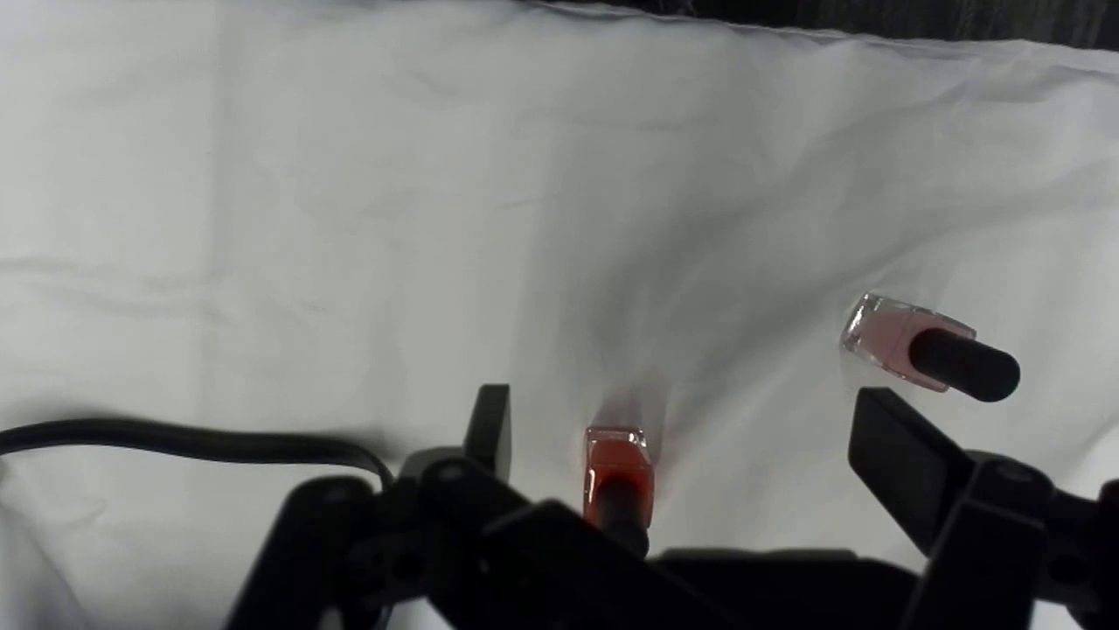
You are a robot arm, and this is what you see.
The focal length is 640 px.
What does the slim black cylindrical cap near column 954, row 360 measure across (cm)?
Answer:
1.7 centimetres
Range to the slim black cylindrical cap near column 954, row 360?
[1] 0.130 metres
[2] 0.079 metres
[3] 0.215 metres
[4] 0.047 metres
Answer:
[3] 0.215 metres
